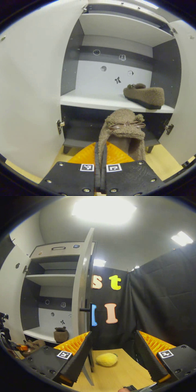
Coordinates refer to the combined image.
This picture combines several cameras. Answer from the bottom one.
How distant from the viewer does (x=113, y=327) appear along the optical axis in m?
1.154

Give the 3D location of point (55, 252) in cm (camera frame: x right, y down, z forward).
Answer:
(-32.6, -33.9, 51.0)

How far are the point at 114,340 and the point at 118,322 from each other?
1.046ft

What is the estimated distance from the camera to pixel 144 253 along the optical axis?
4.544ft

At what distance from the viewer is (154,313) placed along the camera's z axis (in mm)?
768

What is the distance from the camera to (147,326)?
31.97 inches

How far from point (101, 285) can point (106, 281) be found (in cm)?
10.0

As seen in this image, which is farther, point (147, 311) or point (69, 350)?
point (147, 311)

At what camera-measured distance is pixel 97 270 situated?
4.458 ft

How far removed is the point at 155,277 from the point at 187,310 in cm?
57.4

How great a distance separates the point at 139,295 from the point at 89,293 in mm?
870

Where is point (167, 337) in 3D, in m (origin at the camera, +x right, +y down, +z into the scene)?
(0.619, 0.465, 0.510)

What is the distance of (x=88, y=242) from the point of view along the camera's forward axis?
24.8 cm

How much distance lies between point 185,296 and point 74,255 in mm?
933

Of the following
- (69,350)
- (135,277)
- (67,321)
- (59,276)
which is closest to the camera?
(69,350)

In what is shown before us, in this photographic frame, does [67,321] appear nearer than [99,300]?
Yes

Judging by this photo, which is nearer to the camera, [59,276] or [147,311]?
[59,276]

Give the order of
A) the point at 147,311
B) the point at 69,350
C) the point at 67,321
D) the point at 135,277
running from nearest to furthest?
the point at 69,350 → the point at 67,321 → the point at 147,311 → the point at 135,277

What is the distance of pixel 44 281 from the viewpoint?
1.970 feet

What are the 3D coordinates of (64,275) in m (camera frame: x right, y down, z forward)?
(-0.212, -0.128, 0.508)

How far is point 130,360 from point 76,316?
76.6 centimetres

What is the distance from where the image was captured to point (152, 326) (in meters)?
0.752

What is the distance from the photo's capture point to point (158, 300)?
0.747m
